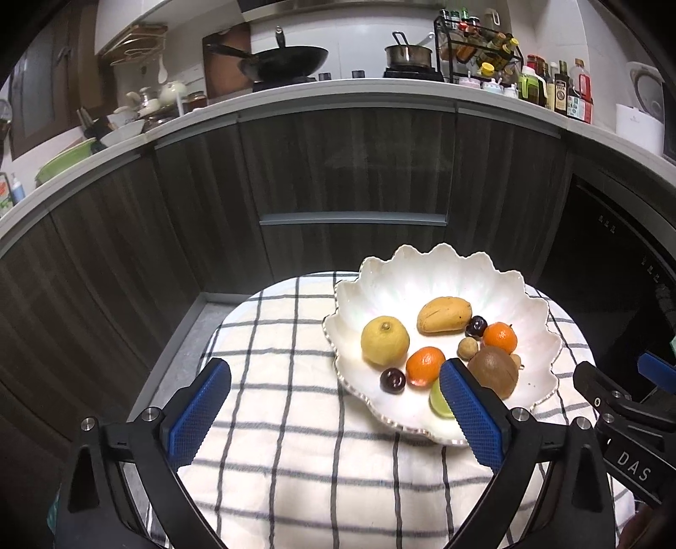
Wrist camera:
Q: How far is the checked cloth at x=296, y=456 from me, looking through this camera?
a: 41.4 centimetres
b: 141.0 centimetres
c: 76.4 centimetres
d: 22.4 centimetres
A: d
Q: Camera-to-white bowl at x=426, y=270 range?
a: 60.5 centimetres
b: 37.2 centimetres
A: b
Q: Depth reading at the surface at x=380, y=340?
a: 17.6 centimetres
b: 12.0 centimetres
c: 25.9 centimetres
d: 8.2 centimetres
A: c
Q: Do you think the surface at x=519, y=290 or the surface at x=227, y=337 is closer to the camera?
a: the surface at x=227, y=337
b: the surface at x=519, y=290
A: b
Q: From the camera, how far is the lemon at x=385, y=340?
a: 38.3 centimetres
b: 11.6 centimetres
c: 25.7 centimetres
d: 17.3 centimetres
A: c
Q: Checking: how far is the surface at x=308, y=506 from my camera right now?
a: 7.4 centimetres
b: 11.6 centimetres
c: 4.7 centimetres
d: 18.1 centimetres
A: d
